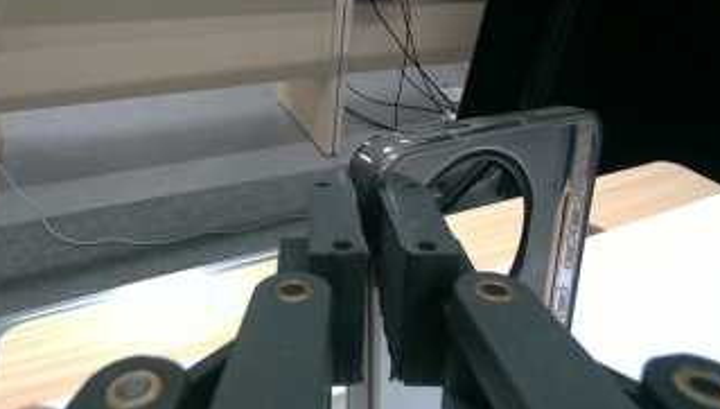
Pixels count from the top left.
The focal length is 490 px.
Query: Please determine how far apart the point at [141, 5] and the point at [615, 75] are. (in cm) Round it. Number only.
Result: 130
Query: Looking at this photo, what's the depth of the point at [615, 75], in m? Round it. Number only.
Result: 1.32
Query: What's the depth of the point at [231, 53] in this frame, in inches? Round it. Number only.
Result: 60
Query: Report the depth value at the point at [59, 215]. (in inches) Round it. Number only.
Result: 58
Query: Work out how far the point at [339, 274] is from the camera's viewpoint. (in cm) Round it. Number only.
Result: 8
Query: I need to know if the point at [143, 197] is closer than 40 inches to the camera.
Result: No.
